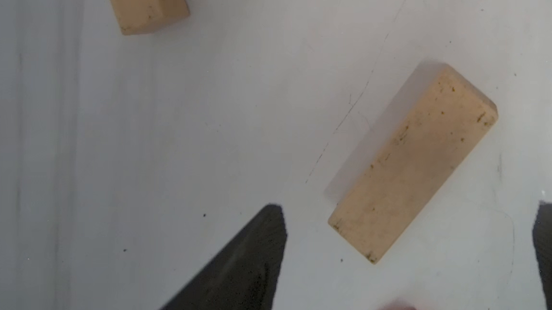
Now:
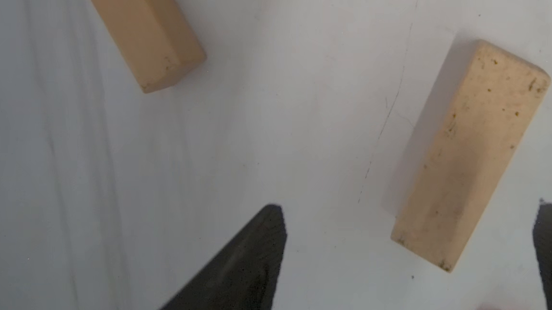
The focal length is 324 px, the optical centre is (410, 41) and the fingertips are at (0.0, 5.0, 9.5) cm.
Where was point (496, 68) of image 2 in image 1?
[452, 95]
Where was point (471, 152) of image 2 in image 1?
[415, 163]
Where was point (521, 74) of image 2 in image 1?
[473, 106]
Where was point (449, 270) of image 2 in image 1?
[374, 262]
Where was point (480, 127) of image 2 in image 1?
[428, 143]
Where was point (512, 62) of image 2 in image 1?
[468, 93]
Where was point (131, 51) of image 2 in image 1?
out of view
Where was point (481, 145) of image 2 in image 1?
[425, 159]
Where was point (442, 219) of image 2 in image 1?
[377, 216]
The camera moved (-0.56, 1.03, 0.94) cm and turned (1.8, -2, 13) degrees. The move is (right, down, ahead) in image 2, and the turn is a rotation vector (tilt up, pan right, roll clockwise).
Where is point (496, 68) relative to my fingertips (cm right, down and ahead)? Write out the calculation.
Same point in image 1: (452, 95)
Lens distortion: small, but non-square pixels can throw off triangulation
Depth ≈ 12.1 cm
Right of the camera = (x - centre x) · depth / focal length = (496 - 410) · 12.1 / 324 = 3.2 cm
Down from the camera = (y - centre y) · depth / focal length = (68 - 41) · 12.1 / 324 = 1.0 cm
From the fingertips = (right, down, depth) - fingertips = (3.2, 1.0, 12.1) - (0.0, 5.0, 9.5) = (3.2, -4.0, 2.6) cm
Is that point where the fingertips would close? no
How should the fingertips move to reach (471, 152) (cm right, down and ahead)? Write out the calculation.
Same point in image 1: (415, 163)
Lens distortion: small
With the camera's turn undone = (415, 163) rotated by (-1.8, 2, -13) degrees = (455, 169)
Parallax in y = 169 - 152 = 17 px
Pixels from centre = 169 - 41 = 128 px
Depth = (focal length · move down - pixels from centre · move ahead) / parallax = (324 · 1.03 - 128 · 0.94) / 17 = (333.72 - 120.32) / 17 = 213.4 / 17 = 12.6 cm
Right of the camera ≈ 2.4 cm
Down from the camera ≈ 4.0 cm
From the fingertips = (right, down, depth) - fingertips = (2.4, 4.0, 12.6) - (0.0, 5.0, 9.5) = (2.4, -1.0, 3.1) cm
Is that point where the fingertips would close? no
